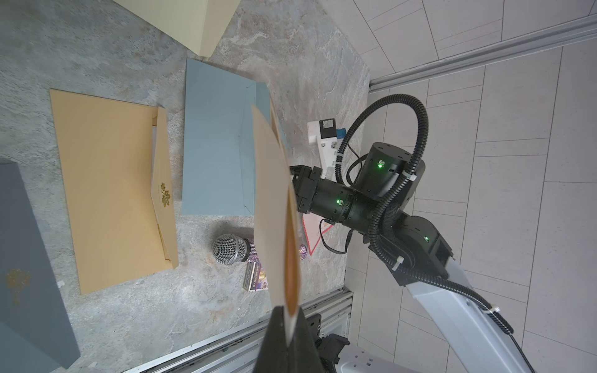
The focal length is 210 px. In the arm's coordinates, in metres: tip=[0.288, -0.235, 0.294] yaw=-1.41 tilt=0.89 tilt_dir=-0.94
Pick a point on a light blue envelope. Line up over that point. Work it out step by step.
Light blue envelope: pixel (216, 138)
Where the gripper would land: (137, 220)
Error right in the image ≈ 0.115 m
Error up in the image ≈ 0.112 m
Image right, in the arm's axes = (cos(yaw), sin(yaw)) = (cos(-1.41), sin(-1.41)) = (0.160, -0.987)
Image up, in the arm's axes = (-sin(yaw), cos(yaw)) = (0.987, 0.160)
Move = error right × image right + error up × image up = 0.115 × (0.160, -0.987) + 0.112 × (0.987, 0.160) = (0.129, -0.096) m
Goal = tip + move = (0.288, -0.235) + (0.129, -0.096) = (0.417, -0.331) m
Distance to move = √(0.129² + (-0.096)²) = 0.161 m
Lined up before moving (within 0.02 m)? 0.161 ≥ 0.02, so no
